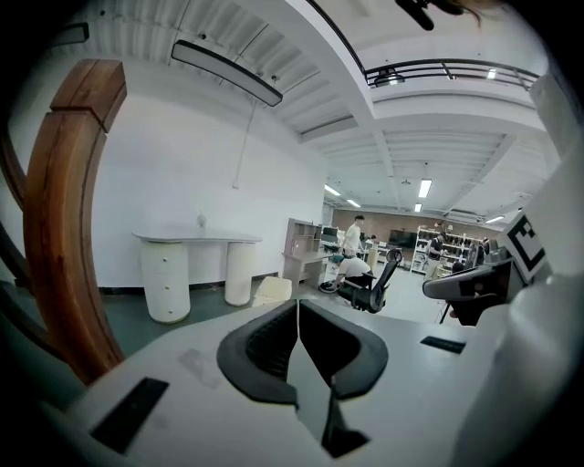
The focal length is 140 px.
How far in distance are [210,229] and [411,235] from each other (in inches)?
251.71

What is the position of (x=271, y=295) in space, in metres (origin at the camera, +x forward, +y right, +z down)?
(0.944, -0.163, 0.457)

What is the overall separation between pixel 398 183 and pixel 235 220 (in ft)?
12.485

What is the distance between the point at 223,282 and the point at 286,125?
2.494m

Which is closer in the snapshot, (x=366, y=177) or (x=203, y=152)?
(x=203, y=152)

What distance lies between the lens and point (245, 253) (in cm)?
128.3

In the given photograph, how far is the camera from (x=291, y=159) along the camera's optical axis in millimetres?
2080

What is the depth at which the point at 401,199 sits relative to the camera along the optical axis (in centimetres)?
394.3

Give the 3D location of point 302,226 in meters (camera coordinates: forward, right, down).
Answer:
(2.462, 0.153, -0.117)

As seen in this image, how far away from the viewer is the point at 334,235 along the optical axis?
450.7 cm

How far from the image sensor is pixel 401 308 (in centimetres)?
192.2

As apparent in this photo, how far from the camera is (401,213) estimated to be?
456.0 centimetres

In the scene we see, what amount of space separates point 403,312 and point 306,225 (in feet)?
7.677

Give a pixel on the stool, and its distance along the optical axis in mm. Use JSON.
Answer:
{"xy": [272, 290], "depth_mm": 1023}

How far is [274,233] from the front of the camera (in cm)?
209.3

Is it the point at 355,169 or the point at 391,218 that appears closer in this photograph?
the point at 355,169

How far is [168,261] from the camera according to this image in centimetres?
75.9

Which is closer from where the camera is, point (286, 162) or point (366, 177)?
point (286, 162)
